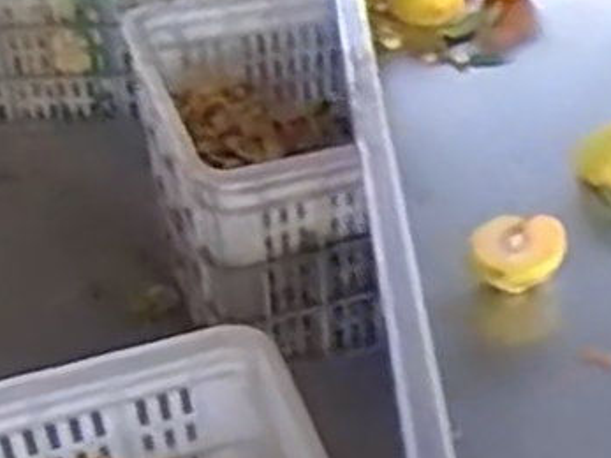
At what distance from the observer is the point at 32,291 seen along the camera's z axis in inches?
58.99

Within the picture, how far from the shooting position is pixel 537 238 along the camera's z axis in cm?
80.9

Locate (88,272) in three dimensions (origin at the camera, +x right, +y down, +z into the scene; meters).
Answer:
(-0.257, 0.051, 1.499)

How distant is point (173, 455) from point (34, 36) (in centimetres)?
79.2

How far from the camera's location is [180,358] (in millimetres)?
972

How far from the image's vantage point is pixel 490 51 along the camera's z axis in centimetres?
109.2

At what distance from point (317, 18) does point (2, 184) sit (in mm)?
428

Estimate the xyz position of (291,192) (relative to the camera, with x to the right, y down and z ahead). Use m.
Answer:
(-0.013, -0.034, 1.193)

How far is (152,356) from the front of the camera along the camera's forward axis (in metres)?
0.970

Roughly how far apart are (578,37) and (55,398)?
0.544m

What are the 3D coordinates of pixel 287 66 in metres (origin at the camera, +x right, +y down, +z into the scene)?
(-0.020, -0.191, 1.468)

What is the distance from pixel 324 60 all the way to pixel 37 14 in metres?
0.409

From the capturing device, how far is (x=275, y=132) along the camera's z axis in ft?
4.890

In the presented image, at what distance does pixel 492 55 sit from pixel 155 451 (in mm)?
444

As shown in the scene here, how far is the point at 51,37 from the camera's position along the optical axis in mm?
1644

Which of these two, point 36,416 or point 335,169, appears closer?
point 36,416

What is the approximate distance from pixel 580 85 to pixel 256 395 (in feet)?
1.220

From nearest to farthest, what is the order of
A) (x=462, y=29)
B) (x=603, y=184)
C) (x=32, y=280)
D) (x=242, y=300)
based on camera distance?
(x=603, y=184)
(x=462, y=29)
(x=242, y=300)
(x=32, y=280)

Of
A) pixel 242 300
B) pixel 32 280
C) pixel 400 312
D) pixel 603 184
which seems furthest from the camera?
pixel 32 280

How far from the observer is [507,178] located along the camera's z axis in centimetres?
91.7

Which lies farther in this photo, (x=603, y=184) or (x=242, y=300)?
(x=242, y=300)

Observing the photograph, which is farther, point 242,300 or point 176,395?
point 242,300

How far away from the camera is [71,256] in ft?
4.926
